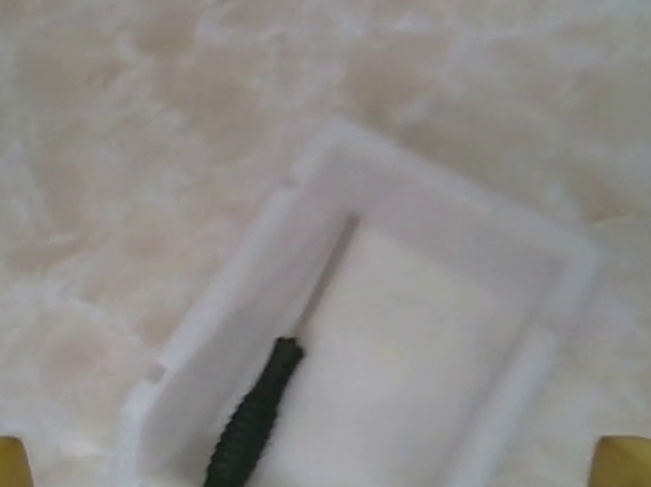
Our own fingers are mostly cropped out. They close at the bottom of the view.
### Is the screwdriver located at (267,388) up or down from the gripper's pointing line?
Down.

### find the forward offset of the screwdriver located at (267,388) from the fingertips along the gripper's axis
17.7cm.

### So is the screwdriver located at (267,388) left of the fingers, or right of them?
Left.

